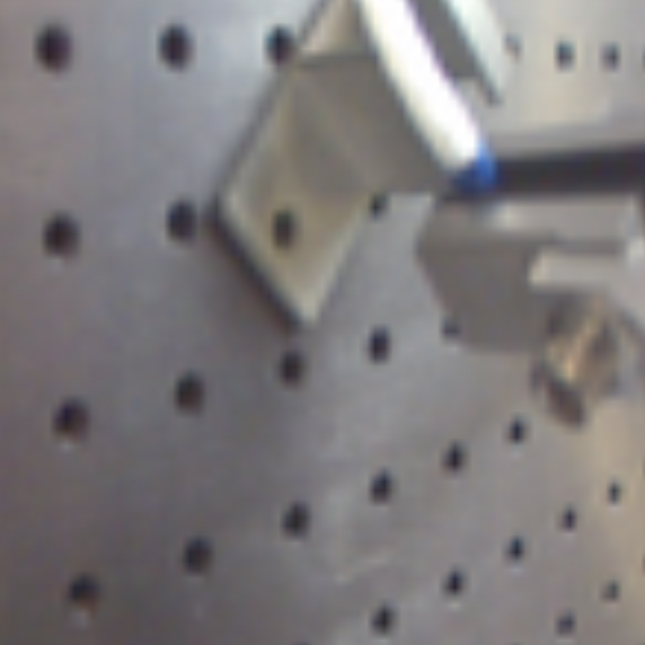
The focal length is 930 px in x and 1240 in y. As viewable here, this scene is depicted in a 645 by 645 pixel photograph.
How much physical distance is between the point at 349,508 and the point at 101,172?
0.262 ft

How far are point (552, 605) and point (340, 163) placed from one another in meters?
0.125

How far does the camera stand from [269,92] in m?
0.180

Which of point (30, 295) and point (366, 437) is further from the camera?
point (366, 437)

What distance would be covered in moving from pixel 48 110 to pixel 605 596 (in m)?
0.211

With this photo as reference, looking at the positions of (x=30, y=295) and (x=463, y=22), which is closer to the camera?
(x=30, y=295)

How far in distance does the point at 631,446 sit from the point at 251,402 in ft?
0.485

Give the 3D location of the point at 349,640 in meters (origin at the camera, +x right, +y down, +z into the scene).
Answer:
(0.006, 0.054, 0.205)

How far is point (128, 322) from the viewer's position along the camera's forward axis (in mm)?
164

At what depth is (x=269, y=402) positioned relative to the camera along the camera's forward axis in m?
0.186

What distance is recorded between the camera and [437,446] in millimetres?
219

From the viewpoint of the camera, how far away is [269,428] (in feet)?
0.611

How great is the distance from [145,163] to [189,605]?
64 millimetres

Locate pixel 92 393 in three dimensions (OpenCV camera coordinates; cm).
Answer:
(-4.0, 1.0, 16.0)

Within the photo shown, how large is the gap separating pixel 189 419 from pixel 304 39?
61 mm

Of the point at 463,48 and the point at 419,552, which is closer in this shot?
the point at 463,48

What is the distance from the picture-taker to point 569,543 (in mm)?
260

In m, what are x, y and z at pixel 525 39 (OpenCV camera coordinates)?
(0.053, -0.054, 0.233)

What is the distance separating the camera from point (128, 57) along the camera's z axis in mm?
159

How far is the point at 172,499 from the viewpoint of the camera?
0.172m

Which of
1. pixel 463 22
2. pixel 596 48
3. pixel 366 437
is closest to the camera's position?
pixel 463 22

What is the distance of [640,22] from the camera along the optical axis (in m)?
0.270

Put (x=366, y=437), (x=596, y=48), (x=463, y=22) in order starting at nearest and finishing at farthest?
1. (x=463, y=22)
2. (x=366, y=437)
3. (x=596, y=48)
